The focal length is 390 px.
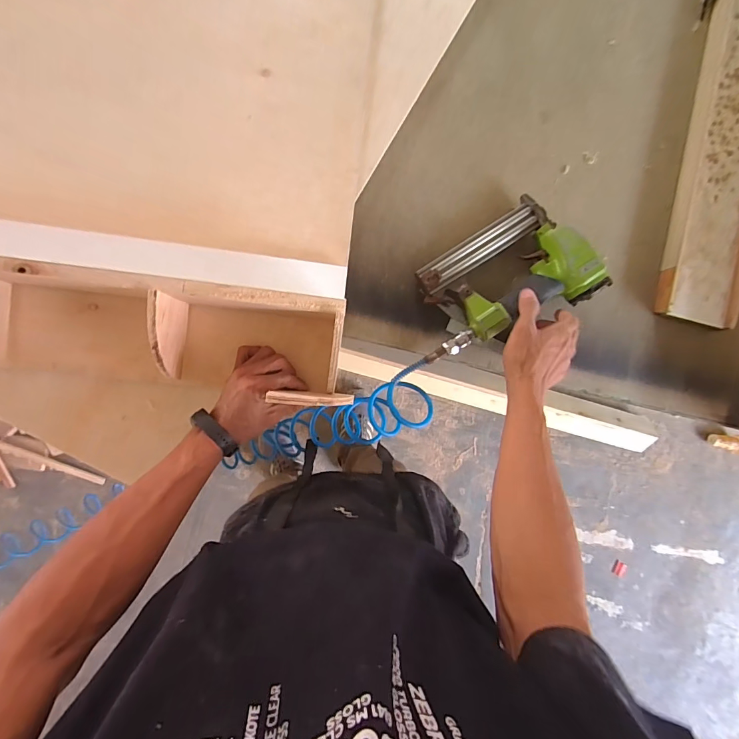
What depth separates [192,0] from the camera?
0.519 metres

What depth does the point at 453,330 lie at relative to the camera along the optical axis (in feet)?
1.860

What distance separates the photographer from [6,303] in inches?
18.89

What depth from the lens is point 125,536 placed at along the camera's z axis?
353 mm

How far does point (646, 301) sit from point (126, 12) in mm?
830

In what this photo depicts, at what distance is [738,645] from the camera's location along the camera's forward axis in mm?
1586

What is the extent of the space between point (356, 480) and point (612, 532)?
1.352 metres

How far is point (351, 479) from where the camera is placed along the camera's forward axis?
0.579 m

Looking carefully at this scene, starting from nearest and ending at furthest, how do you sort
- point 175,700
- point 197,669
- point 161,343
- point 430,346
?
point 175,700 → point 197,669 → point 161,343 → point 430,346

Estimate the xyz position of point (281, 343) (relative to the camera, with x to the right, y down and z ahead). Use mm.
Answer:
(-118, -35, 527)

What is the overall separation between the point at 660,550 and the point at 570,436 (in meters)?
0.619

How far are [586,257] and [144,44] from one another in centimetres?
64.6

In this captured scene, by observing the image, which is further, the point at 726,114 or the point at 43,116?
the point at 726,114

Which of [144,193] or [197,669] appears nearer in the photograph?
[197,669]

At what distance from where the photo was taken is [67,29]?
495 millimetres

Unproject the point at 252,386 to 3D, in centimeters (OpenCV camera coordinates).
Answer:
(-13.5, 2.0, 45.2)

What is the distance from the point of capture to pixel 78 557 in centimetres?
32.5

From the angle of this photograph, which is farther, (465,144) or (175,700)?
(465,144)

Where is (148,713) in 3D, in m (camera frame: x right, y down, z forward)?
(-0.126, 0.197, 0.223)

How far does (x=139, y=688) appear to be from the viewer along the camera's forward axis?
23.6cm

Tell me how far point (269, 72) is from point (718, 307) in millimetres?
724

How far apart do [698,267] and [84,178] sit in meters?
0.861

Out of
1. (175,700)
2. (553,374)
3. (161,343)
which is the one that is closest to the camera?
(175,700)
